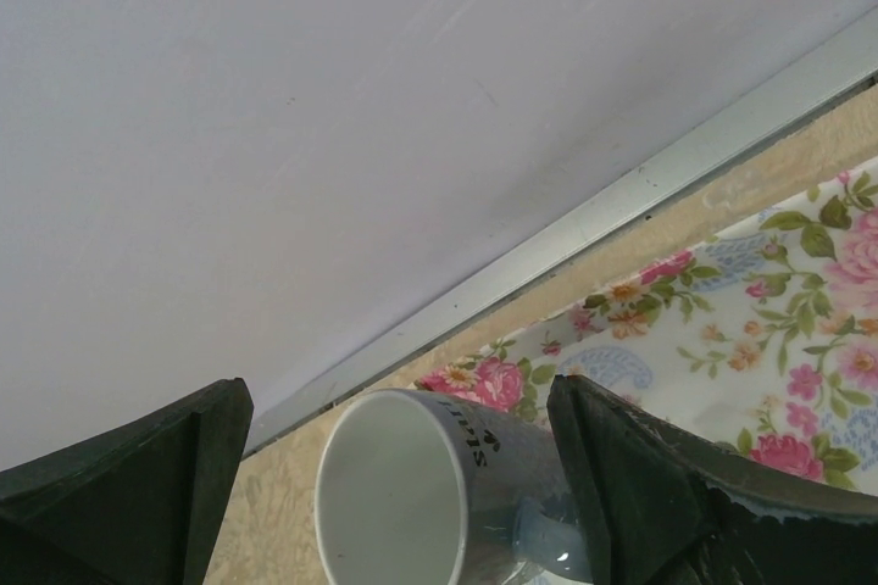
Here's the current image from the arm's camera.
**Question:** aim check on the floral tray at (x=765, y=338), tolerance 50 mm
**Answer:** no

